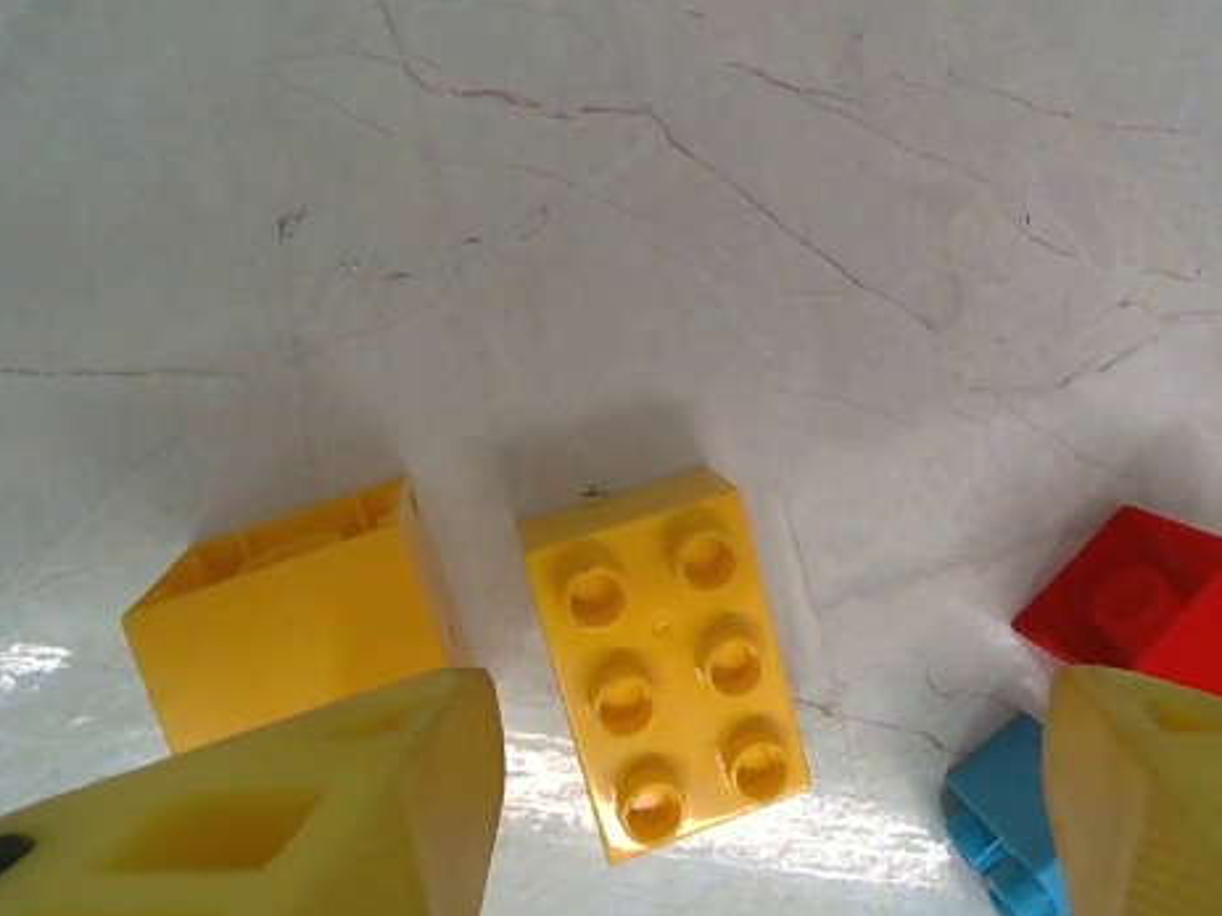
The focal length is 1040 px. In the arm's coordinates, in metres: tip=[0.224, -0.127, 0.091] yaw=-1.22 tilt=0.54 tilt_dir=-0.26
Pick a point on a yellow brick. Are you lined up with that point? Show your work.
Yellow brick: at (666, 658)
Spot straight below the gripper: (640, 579)
Error right in the picture ≈ 0.003 m
Error up in the picture ≈ -0.012 m
Picture right, in the arm's axes = (cos(yaw), sin(yaw)) = (cos(-1.22), sin(-1.22)) = (0.344, -0.939)
Picture up, in the arm's axes = (-sin(yaw), cos(yaw)) = (0.939, 0.344)
Move = error right × picture right + error up × picture up = 0.003 × (0.344, -0.939) + (-0.012) × (0.939, 0.344) = (-0.010, -0.007) m
Target = tip + move = (0.224, -0.127) + (-0.010, -0.007) = (0.214, -0.134) m
Distance to move = √((-0.010)² + (-0.007)²) = 0.012 m
Lined up (within 0.02 m)? 0.012 < 0.02, so yes
